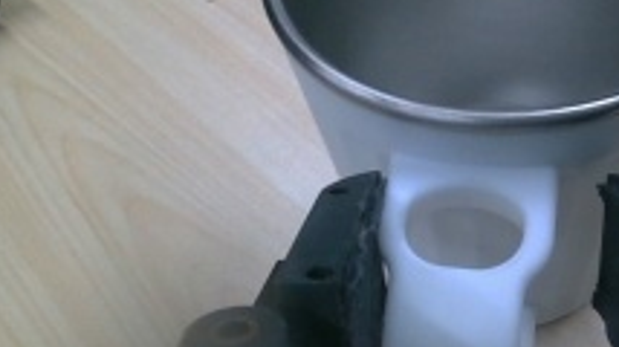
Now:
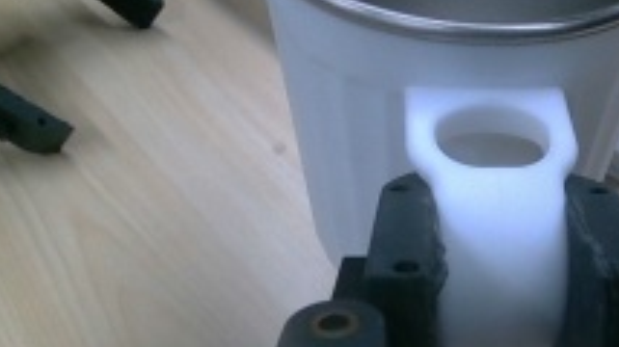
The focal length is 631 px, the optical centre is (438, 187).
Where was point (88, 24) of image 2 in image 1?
out of view
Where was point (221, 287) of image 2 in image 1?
[160, 126]
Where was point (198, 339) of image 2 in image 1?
[140, 173]
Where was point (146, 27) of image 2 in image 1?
out of view
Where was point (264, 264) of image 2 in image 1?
[201, 101]
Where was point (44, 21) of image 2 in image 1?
out of view
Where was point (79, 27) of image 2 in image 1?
out of view
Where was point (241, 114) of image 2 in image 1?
out of view
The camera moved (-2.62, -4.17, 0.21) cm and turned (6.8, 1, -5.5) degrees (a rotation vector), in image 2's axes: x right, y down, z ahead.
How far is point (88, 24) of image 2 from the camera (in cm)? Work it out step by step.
Same point in image 1: out of view, so can't triangulate
Depth ≈ 33.1 cm
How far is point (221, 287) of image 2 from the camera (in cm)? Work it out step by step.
Same point in image 1: (160, 126)
Lens distortion: small
With the camera's turn undone = (160, 126) rotated by (-6.8, -1, 5.5) degrees = (152, 174)
Parallax in y = 174 − 287 = -113 px
Pixels from centre = 174 − 187 = -13 px
Depth = (focal length × move down − pixels from centre × move ahead) ÷ parallax = (631 × (-4.17) − (-13) × 0.21) ÷ (-113) = (-2631.27 − (-2.73)) ÷ (-113) = -2628.54 ÷ (-113) = 23.3 cm
